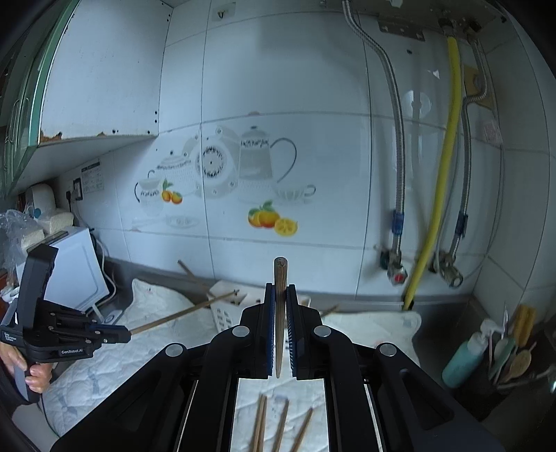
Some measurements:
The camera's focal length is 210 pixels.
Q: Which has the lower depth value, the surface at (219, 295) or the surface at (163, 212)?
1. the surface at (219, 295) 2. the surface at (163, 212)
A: 1.
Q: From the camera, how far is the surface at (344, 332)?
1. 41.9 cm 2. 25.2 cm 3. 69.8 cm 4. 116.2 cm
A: 1.
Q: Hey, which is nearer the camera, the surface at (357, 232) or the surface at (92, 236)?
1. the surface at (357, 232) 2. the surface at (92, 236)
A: 1.
